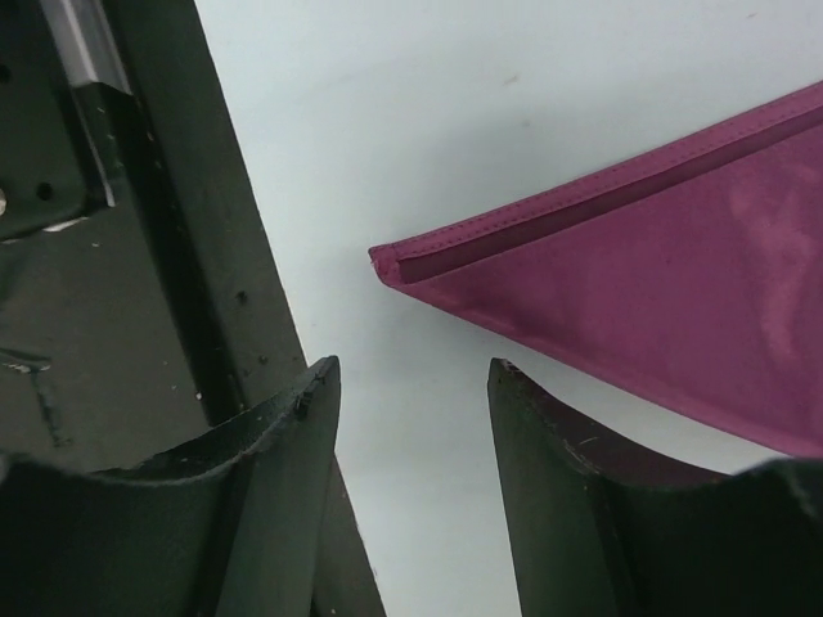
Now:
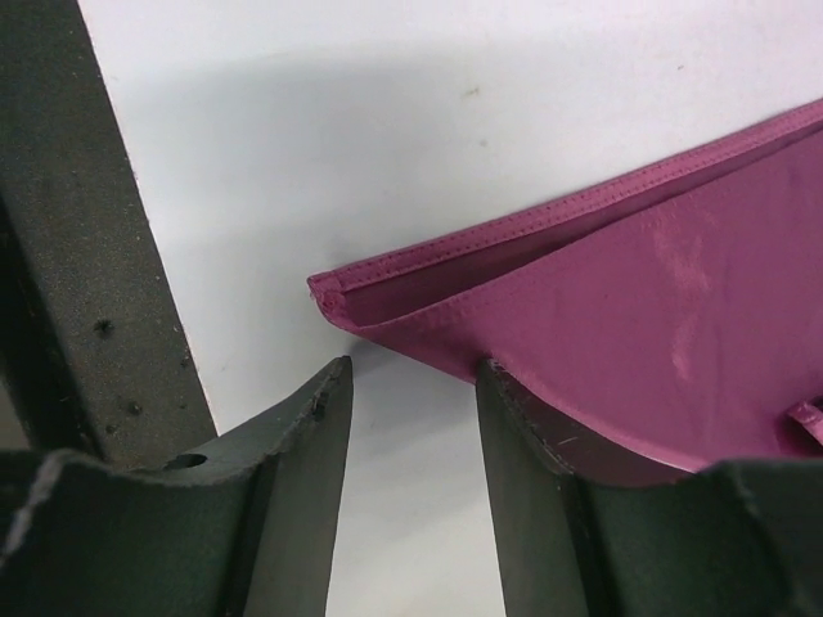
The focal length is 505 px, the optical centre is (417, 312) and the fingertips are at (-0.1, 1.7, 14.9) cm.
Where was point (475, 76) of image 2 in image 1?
[515, 64]
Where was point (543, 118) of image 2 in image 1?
[587, 93]
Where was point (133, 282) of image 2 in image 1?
[257, 261]
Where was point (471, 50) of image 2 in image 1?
[510, 42]
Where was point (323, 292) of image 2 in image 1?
[379, 260]
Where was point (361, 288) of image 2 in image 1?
[415, 258]
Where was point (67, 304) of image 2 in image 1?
[219, 278]
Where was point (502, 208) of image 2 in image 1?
[548, 183]
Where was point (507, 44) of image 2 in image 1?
[545, 30]
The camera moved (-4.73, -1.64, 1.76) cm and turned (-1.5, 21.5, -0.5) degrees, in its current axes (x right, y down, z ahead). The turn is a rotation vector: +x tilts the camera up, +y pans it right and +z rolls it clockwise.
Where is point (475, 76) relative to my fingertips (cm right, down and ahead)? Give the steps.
Same point in image 1: (515, 64)
Lens distortion: small
With the camera's turn undone = (515, 64) rotated by (1.5, -21.5, 0.5) degrees = (326, 48)
Disparity in x = 326 - 475 = -149 px
Pixels from centre = 326 - 417 = -91 px
Depth = (focal length * move right - pixels from centre * move ahead) / disparity = (505 * (-4.73) - (-91) * 1.76) / (-149) = (-2388.65 - (-160.16)) / (-149) = -2228.49 / (-149) = 15.0 cm
Right of the camera = (x - centre x) * depth / focal length = (475 - 417) * 15.0 / 505 = 1.7 cm
Down from the camera = (y - centre y) * depth / focal length = (76 - 312) * 15.0 / 505 = -7.0 cm
Offset = (right, down, depth) - fingertips = (1.7, -7.0, 15.0) - (-0.1, 1.7, 14.9) = (1.8, -8.7, 0.1) cm
Between the fingers? no
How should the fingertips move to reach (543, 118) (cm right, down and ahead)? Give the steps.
Same point in image 1: (587, 93)
Lens distortion: small
With the camera's turn undone = (587, 93) rotated by (1.5, -21.5, 0.5) degrees = (394, 90)
Disparity in x = 394 - 543 = -149 px
Pixels from centre = 394 - 417 = -23 px
Depth = (focal length * move right - pixels from centre * move ahead) / disparity = (505 * (-4.73) - (-23) * 1.76) / (-149) = (-2388.65 - (-40.48)) / (-149) = -2348.17 / (-149) = 15.8 cm
Right of the camera = (x - centre x) * depth / focal length = (543 - 417) * 15.8 / 505 = 3.9 cm
Down from the camera = (y - centre y) * depth / focal length = (118 - 312) * 15.8 / 505 = -6.1 cm
Offset = (right, down, depth) - fingertips = (3.9, -6.1, 15.8) - (-0.1, 1.7, 14.9) = (4.0, -7.8, 0.9) cm
Between the fingers? no
